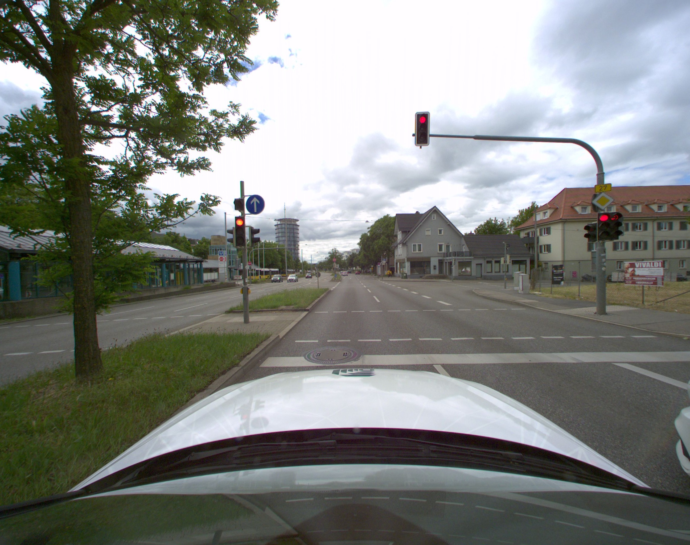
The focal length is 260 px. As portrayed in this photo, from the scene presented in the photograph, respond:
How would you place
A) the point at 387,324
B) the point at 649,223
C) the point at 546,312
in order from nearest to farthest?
the point at 387,324 < the point at 546,312 < the point at 649,223

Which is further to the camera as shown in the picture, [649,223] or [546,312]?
[649,223]

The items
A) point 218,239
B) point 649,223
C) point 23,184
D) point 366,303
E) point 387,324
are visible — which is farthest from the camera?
point 218,239

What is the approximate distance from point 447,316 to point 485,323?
128cm

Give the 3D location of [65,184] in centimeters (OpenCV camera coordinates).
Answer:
(-334, -100, 303)

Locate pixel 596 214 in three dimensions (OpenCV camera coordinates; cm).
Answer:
(3744, -841, 3924)

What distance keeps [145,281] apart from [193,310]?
900cm

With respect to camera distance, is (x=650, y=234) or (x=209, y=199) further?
(x=650, y=234)

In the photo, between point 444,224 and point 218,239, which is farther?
point 218,239

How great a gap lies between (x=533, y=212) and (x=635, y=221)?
1301 centimetres

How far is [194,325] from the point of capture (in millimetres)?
7634

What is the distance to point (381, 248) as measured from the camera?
58.4 m

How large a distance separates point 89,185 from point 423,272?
1726 inches

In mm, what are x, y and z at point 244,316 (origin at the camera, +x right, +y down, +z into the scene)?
(-3708, 1581, 9111)

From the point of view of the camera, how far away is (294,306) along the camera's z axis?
1026 cm

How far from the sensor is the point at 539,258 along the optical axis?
44.1 m

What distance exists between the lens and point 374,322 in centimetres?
778

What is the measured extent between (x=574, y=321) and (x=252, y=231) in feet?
32.3

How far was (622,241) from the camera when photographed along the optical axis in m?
39.5

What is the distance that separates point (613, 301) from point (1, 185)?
15638mm

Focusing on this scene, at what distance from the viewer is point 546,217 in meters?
43.4

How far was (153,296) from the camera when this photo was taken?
1927cm

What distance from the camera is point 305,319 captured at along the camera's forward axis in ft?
27.5
